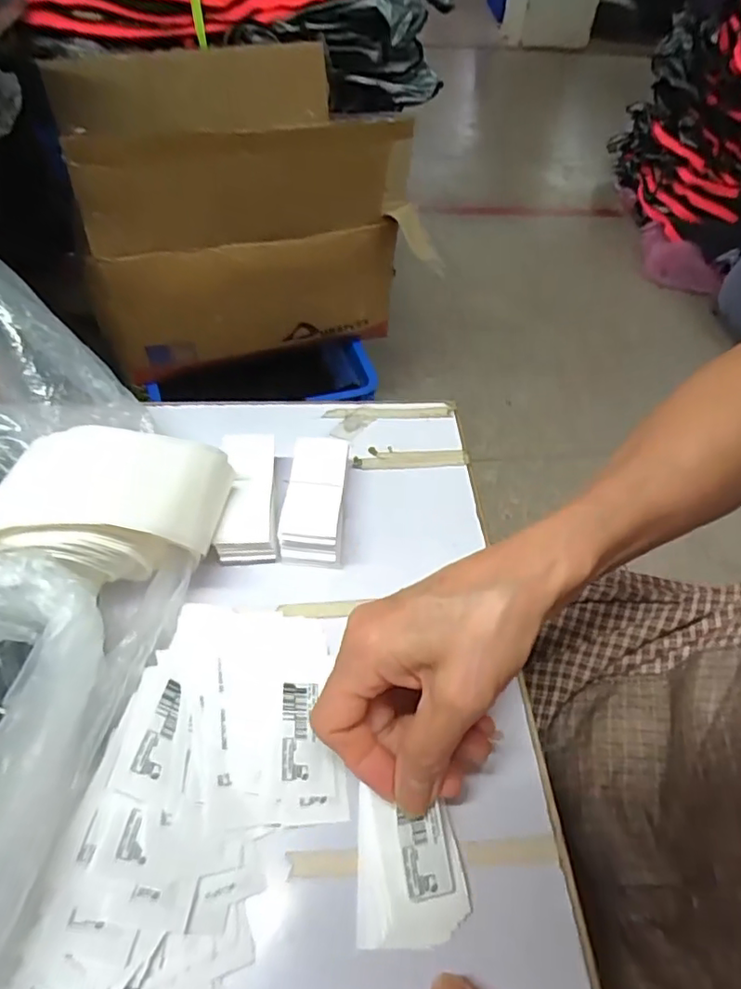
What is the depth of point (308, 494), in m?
0.34
